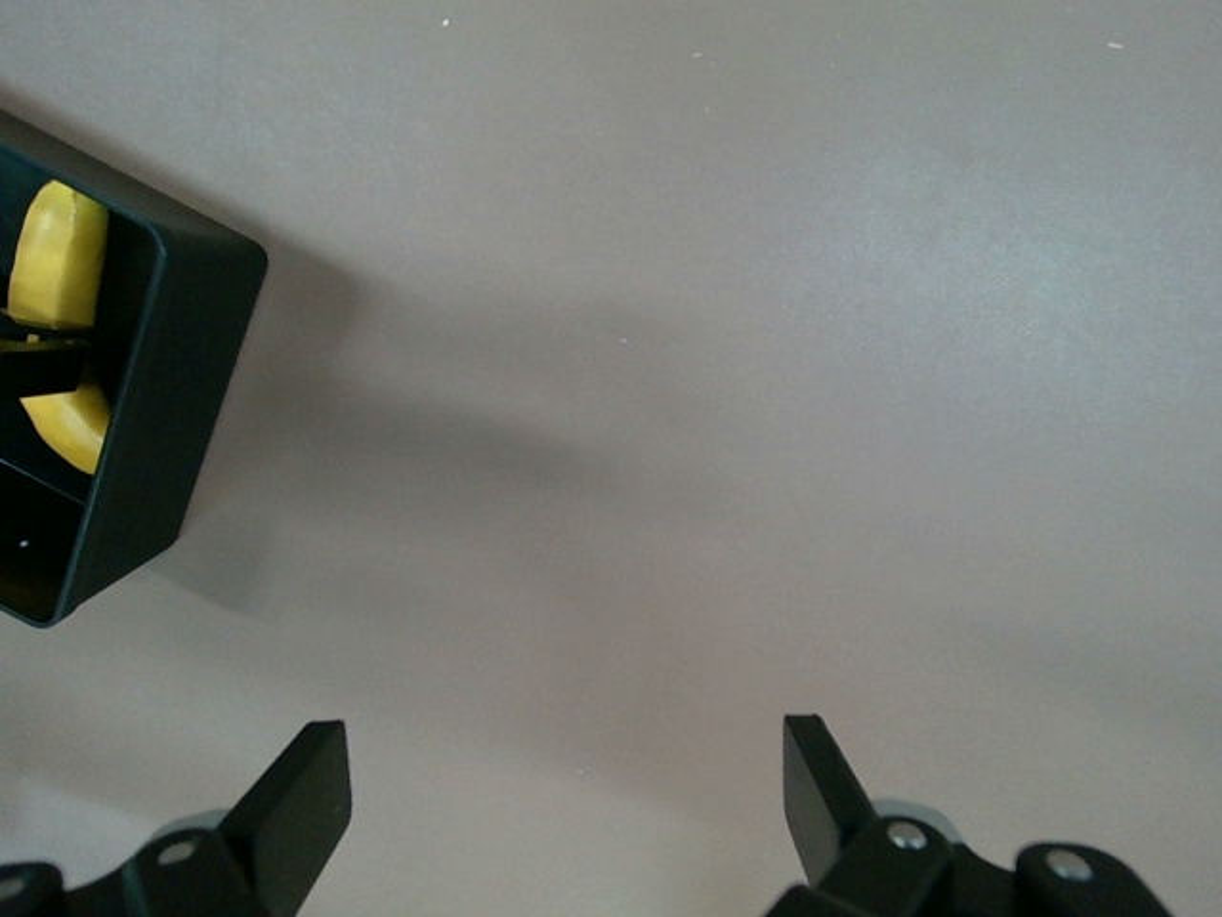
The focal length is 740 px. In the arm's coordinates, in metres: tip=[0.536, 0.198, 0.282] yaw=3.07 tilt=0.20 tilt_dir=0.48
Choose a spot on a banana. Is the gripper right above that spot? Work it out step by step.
Banana: pixel (62, 247)
Going straight down, the gripper lands at: (674, 458)
Error right in the picture ≈ -0.340 m
Error up in the picture ≈ 0.124 m
Picture right, in the arm's axes = (cos(yaw), sin(yaw)) = (cos(3.07), sin(3.07)) = (-0.997, 0.072)
Picture up, in the arm's axes = (-sin(yaw), cos(yaw)) = (-0.072, -0.997)
Move = error right · picture right + error up · picture up = -0.340 · (-0.997, 0.072) + 0.124 · (-0.072, -0.997) = (0.330, -0.148) m
Goal = tip + move = (0.536, 0.198) + (0.330, -0.148) = (0.866, 0.050) m
Length of the move = √(0.330² + (-0.148)²) = 0.362 m
Lined up (within 0.02 m)? 0.362 ≥ 0.02, so no
